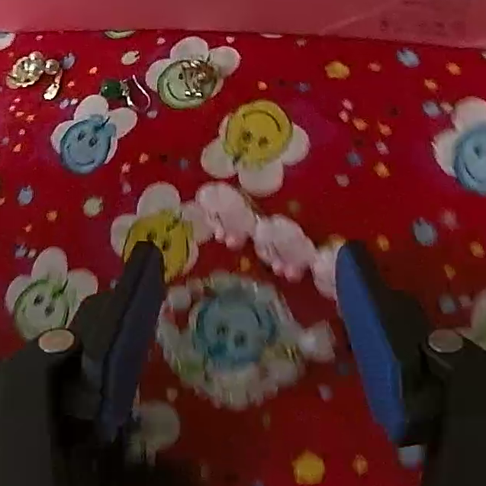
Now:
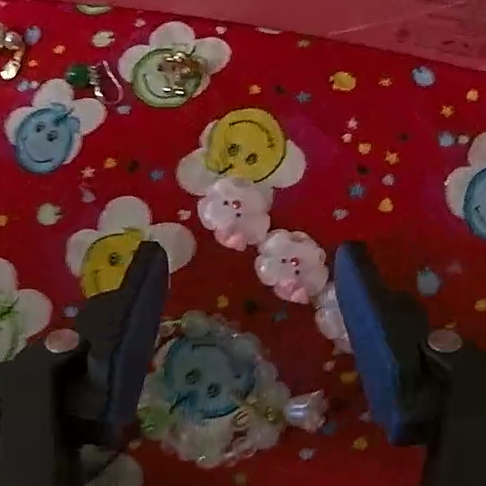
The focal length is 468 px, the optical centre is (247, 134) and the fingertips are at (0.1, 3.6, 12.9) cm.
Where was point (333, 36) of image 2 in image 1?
[325, 32]
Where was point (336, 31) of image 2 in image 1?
[326, 28]
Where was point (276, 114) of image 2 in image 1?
[281, 104]
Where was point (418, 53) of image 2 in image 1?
[401, 38]
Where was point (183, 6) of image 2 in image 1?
[195, 22]
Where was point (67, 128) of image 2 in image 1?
[105, 134]
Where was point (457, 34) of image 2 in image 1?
[431, 17]
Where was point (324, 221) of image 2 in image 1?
[329, 189]
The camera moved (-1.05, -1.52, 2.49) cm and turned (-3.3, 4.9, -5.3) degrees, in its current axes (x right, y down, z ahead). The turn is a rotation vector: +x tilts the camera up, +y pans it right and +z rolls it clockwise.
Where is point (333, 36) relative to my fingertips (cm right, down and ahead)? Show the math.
In image 1: (325, 32)
Lens distortion: small
Corrected for the turn = (325, 32) rotated by (3.3, -4.9, 5.3) degrees = (295, 11)
Shift in x = 295 − 333 = -38 px
Pixels from centre = 295 − 247 = 48 px
Depth = (focal length × move right − pixels from centre × move ahead) / shift = (468 × (-1.05) − 48 × 2.49) / (-38) = (-491.4 − 119.52) / (-38) = -610.92 / (-38) = 16.1 cm
Right of the camera = (x − centre x) × depth / focal length = (333 − 247) × 16.1 / 468 = 3.0 cm
Down from the camera = (y − centre y) × depth / focal length = (36 − 134) × 16.1 / 468 = -3.4 cm
Offset = (right, down, depth) − fingertips = (3.0, -3.4, 16.1) − (0.1, 3.6, 12.9) = (2.9, -7.0, 3.2) cm
Would the fingertips close on that exact spot? no
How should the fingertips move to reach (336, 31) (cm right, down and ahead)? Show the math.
In image 1: (326, 28)
Lens distortion: small
Corrected for the turn = (326, 28) rotated by (3.3, -4.9, 5.3) degrees = (297, 7)
Shift in x = 297 − 336 = -39 px
Pixels from centre = 297 − 247 = 50 px
Depth = (focal length × move right − pixels from centre × move ahead) / shift = (468 × (-1.05) − 50 × 2.49) / (-39) = (-491.4 − 124.5) / (-39) = -615.9 / (-39) = 15.8 cm
Right of the camera ≈ 3.1 cm
Down from the camera ≈ -3.6 cm
Offset = (right, down, depth) − fingertips = (3.1, -3.6, 15.8) − (0.1, 3.6, 12.9) = (3.0, -7.2, 2.9) cm
Would the fingertips close on that exact spot? no
